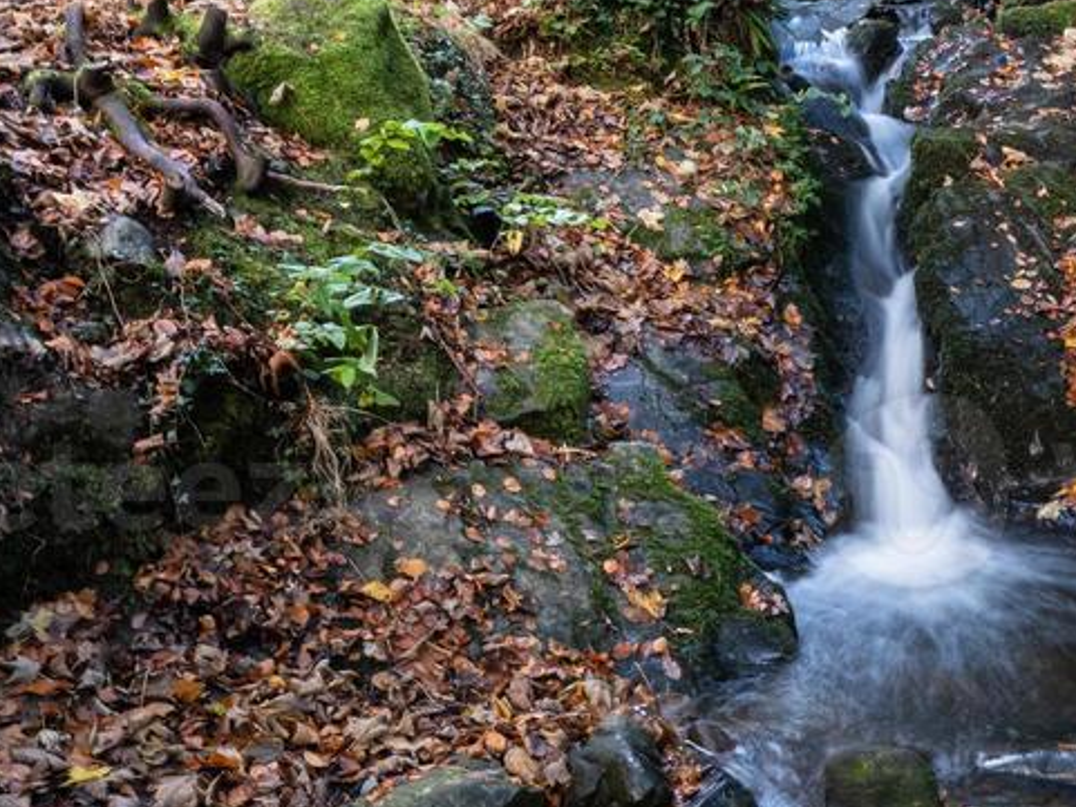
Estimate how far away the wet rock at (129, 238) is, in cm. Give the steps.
Edges: (90, 245), (156, 245)
Physical size ≈ 28.5 cm
Apparent size = 156 - 90 = 66 px
Focal length ≈ 1210 px
Distance = focal length * physical size / apparent size = 1210 * 28.5 / 66 = 522.5 cm
